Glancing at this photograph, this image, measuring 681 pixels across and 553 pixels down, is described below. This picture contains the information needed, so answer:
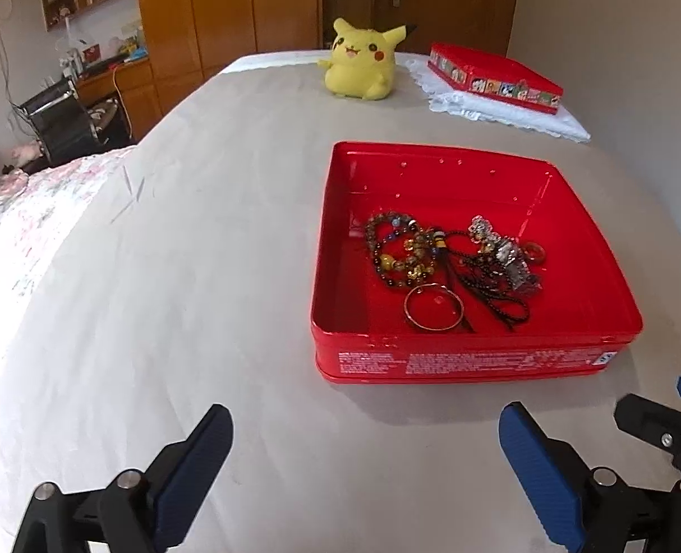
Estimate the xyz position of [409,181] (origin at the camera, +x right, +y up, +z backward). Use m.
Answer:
(0.074, 0.106, -0.367)

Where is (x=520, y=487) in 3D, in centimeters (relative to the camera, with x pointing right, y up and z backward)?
(12.3, -14.3, -18.0)

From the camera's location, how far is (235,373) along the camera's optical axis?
0.247 m

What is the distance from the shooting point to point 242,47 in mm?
1687

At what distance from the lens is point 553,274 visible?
30.5 centimetres

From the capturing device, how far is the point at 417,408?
226mm

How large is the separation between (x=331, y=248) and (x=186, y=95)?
7.363 ft

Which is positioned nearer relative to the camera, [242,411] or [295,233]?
[242,411]

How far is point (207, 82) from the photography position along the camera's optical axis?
0.740 m

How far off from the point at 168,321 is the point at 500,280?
30.5 cm

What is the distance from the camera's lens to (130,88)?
1774 mm

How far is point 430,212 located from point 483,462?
0.258 metres

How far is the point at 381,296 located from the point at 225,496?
200mm

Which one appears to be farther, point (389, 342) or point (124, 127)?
point (124, 127)

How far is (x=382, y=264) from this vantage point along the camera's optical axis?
0.304 metres

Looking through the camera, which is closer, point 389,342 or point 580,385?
point 389,342

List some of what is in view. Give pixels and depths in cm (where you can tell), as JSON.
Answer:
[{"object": "folded white cloth", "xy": [512, 115], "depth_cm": 54.3}, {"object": "yellow plush toy", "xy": [359, 58], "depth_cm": 50.8}, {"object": "flowered quilt", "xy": [0, 241]}, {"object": "gold bangle", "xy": [433, 307]}, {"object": "open red tin", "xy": [343, 286], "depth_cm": 29.9}]

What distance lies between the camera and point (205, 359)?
0.834 feet
